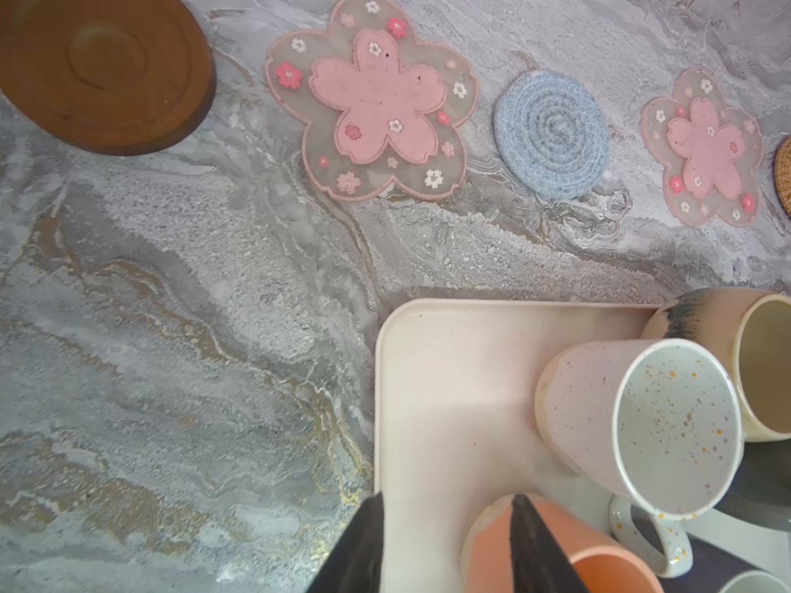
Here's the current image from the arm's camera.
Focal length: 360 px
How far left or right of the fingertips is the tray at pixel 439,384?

0.004 m to the left

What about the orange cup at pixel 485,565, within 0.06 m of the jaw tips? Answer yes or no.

no

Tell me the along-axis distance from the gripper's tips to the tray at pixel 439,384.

around 0.143 m

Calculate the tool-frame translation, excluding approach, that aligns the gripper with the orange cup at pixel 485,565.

0.023 m to the right; 0.127 m down

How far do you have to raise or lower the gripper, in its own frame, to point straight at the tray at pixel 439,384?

0.070 m down

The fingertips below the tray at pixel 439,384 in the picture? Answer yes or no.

yes

